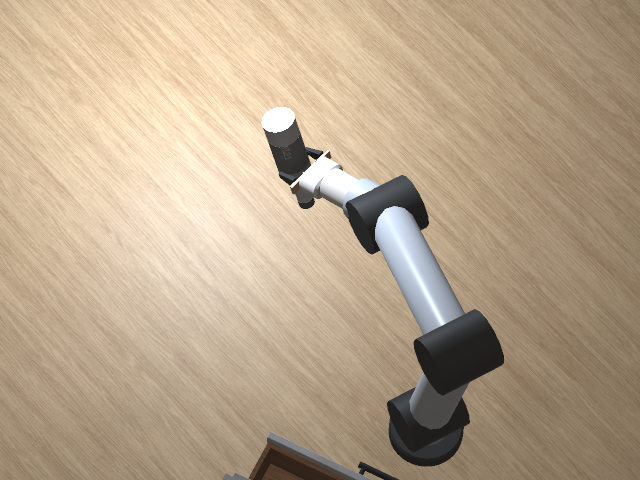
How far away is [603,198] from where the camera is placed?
4.74m

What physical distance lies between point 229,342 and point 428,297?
0.58 meters

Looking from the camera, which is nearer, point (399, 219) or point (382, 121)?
point (399, 219)

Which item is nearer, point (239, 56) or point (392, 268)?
point (392, 268)

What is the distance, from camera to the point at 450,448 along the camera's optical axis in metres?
4.47

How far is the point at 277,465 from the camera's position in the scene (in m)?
4.15

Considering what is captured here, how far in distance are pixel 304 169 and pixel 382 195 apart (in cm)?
20.9

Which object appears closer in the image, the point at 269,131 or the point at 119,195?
the point at 269,131

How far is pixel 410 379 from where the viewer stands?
4.57 m

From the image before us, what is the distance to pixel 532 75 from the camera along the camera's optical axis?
4.85m

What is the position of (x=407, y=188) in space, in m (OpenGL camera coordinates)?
(0.152, 0.090, -4.360)

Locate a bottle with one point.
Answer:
(287, 147)

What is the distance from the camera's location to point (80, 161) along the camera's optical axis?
4.76 meters

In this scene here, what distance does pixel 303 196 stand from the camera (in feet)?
15.00

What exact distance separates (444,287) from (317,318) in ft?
1.69

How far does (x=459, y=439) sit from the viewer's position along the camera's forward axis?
4482mm

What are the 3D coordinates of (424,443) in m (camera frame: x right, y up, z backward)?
(0.184, -0.358, -4.404)

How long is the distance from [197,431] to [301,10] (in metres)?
0.90
